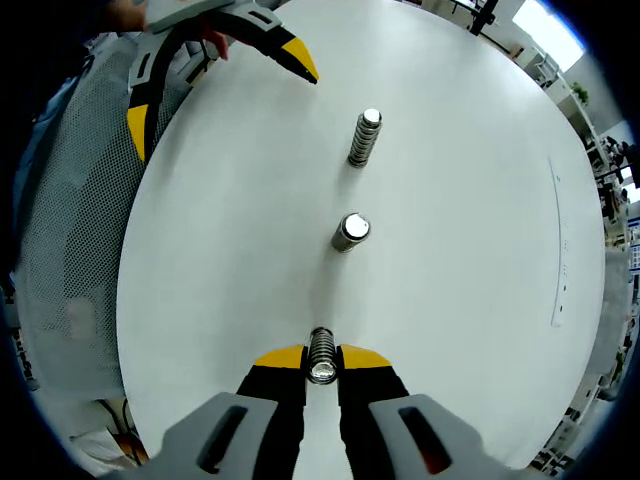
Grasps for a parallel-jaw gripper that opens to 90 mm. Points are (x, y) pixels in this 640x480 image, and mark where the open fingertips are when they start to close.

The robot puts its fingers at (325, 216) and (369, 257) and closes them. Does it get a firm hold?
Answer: Yes

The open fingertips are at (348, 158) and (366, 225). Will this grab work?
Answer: No

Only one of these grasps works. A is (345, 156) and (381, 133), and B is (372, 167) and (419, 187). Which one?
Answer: A

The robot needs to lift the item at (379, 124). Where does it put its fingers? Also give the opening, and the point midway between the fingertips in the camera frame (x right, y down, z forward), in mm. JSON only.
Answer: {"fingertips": [[338, 134], [386, 151]], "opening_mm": 36, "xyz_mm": [28, -75, 136]}

